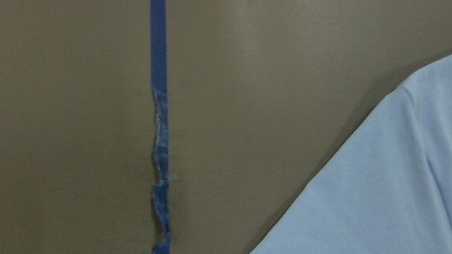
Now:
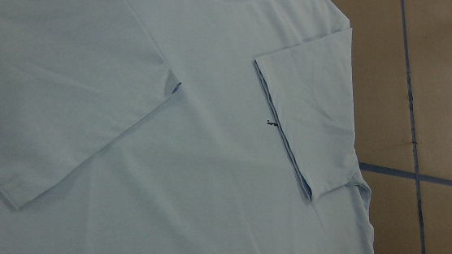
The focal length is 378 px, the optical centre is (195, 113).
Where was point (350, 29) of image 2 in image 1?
out of view
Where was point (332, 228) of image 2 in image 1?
out of view
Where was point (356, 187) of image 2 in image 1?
out of view
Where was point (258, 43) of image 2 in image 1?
out of view
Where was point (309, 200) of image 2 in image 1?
out of view
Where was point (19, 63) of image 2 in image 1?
out of view
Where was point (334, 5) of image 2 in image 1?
out of view
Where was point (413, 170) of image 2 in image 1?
out of view
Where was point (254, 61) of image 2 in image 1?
out of view
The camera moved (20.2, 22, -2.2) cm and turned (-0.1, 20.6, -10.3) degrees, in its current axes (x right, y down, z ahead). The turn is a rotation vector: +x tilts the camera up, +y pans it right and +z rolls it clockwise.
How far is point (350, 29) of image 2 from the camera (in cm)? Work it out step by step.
Same point in image 1: out of view, so can't triangulate
Depth by eye ≈ 55.2 cm
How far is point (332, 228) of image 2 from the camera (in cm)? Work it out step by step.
Same point in image 1: out of view, so can't triangulate
Depth by eye ≈ 46.0 cm
